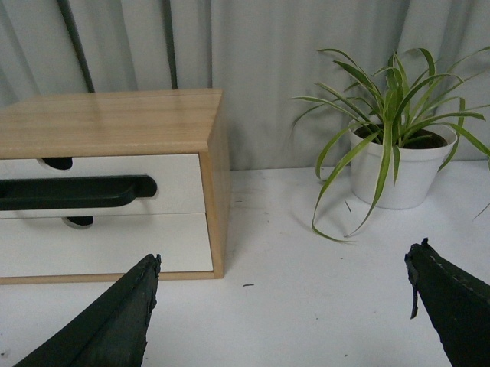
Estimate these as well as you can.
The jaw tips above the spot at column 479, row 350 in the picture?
yes
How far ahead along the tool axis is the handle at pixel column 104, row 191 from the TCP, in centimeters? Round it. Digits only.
21
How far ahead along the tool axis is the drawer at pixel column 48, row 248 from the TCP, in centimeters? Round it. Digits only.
24
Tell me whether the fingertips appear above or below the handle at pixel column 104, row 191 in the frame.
below
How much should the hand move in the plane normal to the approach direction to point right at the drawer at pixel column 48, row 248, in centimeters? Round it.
left 27, down 21
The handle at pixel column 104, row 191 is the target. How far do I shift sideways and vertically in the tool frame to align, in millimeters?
left 164, down 102
